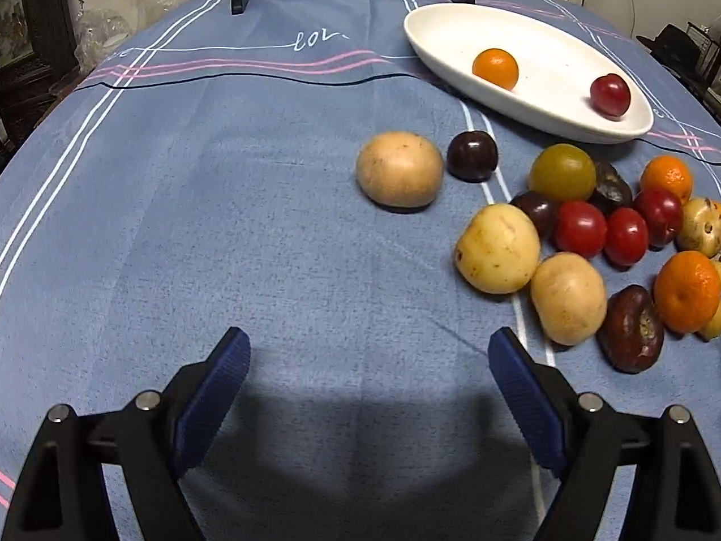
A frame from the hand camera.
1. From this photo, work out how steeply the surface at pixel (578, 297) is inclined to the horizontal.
Approx. 30°.
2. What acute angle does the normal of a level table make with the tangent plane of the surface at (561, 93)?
Approx. 90°.
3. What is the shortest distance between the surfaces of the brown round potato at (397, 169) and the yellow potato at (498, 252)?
Approx. 3 centimetres.
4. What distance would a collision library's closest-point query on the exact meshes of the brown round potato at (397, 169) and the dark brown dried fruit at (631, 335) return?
Approx. 10 centimetres.
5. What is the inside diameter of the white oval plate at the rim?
Approx. 24 centimetres.
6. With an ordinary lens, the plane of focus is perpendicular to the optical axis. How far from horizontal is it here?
Approx. 30°.
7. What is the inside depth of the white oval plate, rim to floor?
Approx. 3 centimetres.
